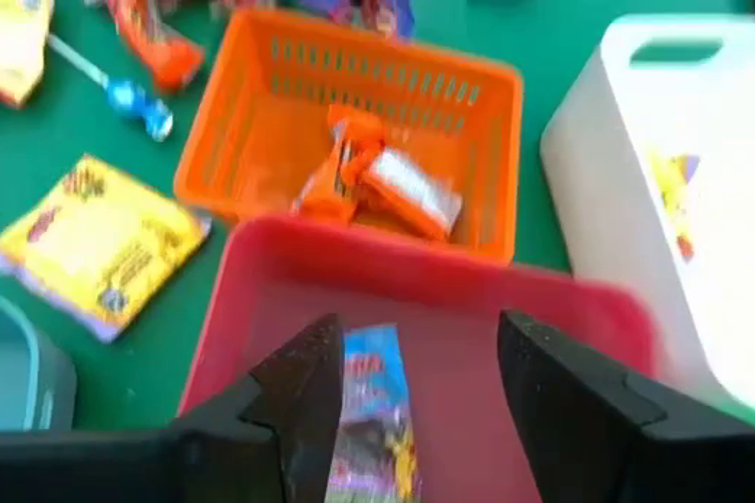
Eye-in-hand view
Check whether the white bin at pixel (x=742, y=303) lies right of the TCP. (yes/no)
yes

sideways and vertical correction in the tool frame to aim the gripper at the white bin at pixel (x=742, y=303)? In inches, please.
right: 8.5 inches, then down: 2.7 inches

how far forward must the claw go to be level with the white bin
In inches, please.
6.4 inches

